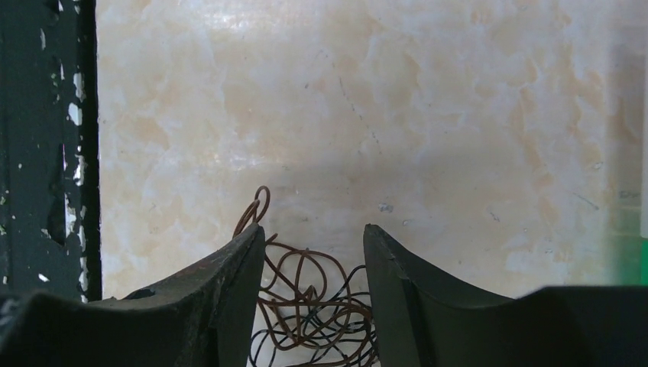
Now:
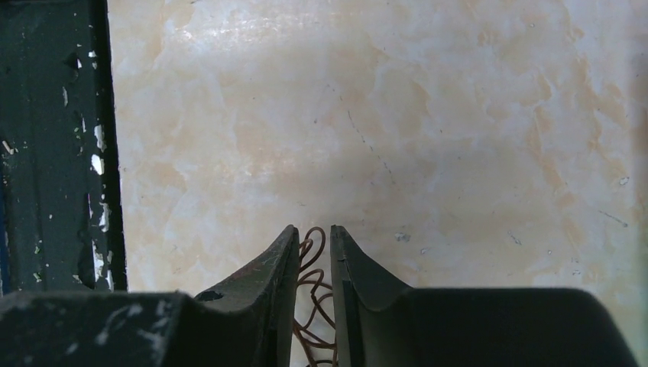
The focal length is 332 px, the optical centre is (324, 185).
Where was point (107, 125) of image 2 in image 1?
[88, 74]
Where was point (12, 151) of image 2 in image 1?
out of view
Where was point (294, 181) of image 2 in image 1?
[281, 145]
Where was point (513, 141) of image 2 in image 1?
[498, 119]
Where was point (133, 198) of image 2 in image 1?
[112, 152]
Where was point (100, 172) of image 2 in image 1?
[77, 123]
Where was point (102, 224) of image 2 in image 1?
[76, 177]
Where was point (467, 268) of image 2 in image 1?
[446, 242]
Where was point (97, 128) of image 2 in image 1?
[76, 75]
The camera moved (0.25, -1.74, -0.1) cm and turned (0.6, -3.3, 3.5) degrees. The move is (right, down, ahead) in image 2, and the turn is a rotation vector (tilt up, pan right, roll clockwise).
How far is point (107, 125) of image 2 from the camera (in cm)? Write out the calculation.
In image 1: (88, 74)
Lens distortion: small
Without the rotation = (88, 74) rotated by (-0.6, 3.3, -3.5) degrees = (110, 95)
Shift in y = 95 - 125 = -30 px
Pixels from centre = 95 - 185 = -90 px
Depth = (focal length * move down - pixels from centre * move ahead) / shift = (332 * (-1.74) - (-90) * (-0.1)) / (-30) = (-577.68 - 9) / (-30) = -586.68 / (-30) = 19.6 cm
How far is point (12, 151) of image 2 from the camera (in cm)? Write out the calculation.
In image 1: out of view, so can't triangulate
Depth by eye ≈ 19.3 cm
